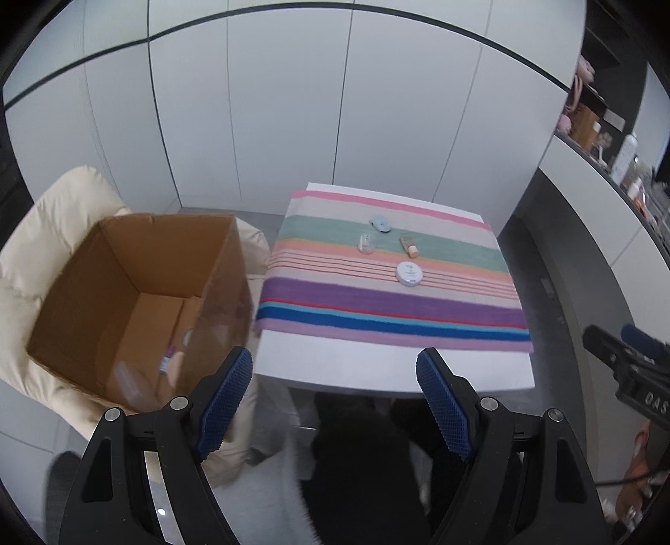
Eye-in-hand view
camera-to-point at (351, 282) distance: 48.6 cm
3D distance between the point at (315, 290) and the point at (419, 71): 84.4 cm
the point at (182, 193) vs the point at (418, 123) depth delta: 40.3 cm
